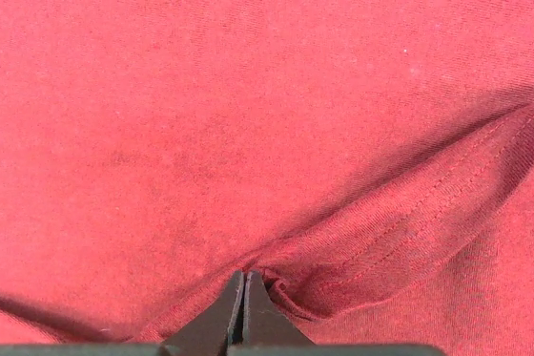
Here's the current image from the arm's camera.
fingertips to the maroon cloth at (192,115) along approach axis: 52 mm
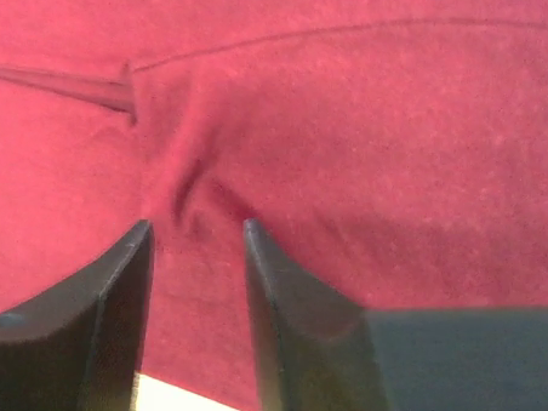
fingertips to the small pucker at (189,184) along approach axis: 54 mm
